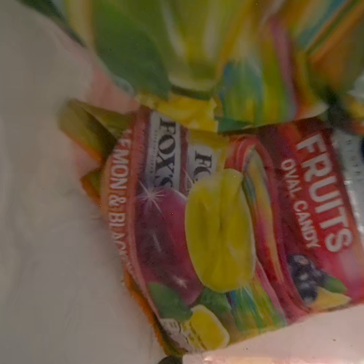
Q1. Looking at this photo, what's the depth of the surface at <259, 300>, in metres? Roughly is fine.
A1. The camera is 0.12 metres from the surface at <259, 300>.

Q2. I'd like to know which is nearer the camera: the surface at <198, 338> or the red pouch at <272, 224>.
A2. The red pouch at <272, 224>, I think.

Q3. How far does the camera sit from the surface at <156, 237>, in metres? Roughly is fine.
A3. 0.12 metres, roughly.

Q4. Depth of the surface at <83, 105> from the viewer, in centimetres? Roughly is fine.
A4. Close to 11 centimetres.

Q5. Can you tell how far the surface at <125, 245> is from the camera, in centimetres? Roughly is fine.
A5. 12 centimetres, roughly.

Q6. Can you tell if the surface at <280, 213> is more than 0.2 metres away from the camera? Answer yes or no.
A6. No

